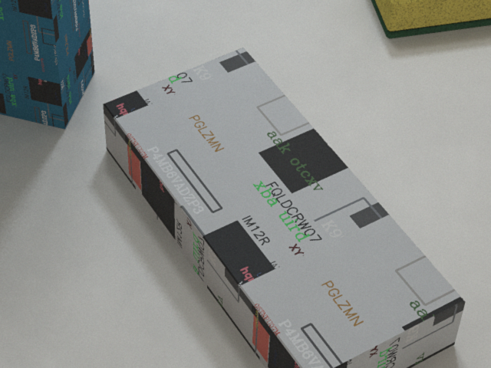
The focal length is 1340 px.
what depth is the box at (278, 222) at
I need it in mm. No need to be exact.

751

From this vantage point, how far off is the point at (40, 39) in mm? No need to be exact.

795

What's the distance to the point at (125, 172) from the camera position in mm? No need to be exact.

824

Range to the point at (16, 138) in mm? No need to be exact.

845

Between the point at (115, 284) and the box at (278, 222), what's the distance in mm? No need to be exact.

103

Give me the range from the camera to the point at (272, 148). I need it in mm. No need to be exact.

788

